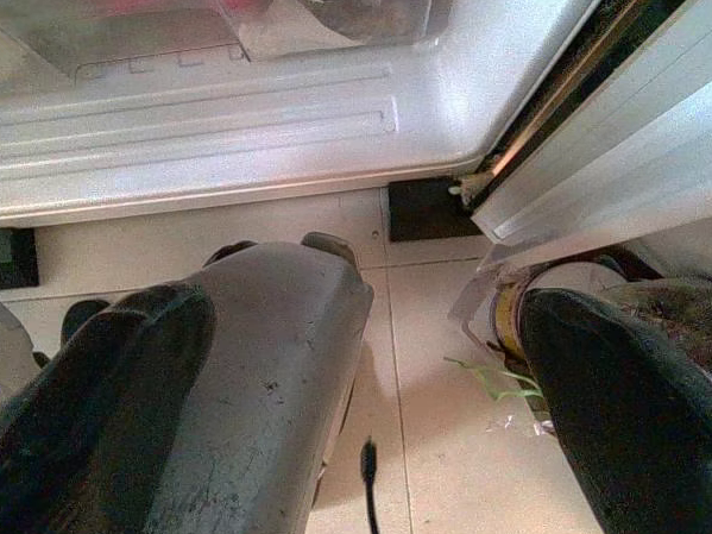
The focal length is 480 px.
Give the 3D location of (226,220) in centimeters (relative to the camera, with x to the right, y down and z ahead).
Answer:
(-13.3, -4.8, 49.2)

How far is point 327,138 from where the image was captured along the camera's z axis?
0.40 metres

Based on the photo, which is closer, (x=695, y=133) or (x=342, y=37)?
(x=695, y=133)

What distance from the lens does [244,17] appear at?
363 millimetres

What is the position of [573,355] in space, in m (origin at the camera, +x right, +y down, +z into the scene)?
(0.038, 0.015, 0.084)

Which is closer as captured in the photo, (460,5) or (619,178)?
(619,178)

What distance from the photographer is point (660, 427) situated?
0.07 meters

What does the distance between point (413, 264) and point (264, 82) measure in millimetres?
235

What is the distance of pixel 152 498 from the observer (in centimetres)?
7.8

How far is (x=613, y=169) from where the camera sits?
0.20 metres

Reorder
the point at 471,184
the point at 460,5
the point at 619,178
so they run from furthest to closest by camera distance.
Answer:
the point at 471,184
the point at 460,5
the point at 619,178

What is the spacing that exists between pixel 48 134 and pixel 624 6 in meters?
0.45

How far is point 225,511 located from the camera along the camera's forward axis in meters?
0.09

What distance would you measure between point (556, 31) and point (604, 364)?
19.2cm

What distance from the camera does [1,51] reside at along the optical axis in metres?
0.40

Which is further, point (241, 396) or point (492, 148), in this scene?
point (492, 148)

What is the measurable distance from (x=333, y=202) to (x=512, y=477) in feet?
1.19

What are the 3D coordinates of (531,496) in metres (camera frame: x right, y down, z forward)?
(0.196, 0.255, 0.540)

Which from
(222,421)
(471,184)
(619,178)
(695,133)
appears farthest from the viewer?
(471,184)

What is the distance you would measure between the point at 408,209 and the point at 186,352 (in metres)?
0.40

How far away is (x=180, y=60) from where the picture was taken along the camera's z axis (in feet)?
1.30

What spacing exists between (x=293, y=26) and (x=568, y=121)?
23.4 cm

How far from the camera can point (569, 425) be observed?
0.09 metres
